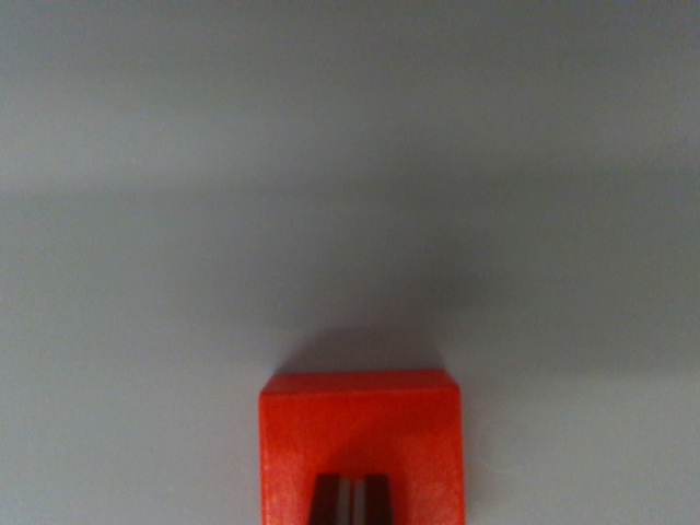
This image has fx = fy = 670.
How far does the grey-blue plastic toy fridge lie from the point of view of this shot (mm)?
no grey-blue plastic toy fridge in view

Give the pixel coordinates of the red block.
(361, 427)

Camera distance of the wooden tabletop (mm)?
not in frame

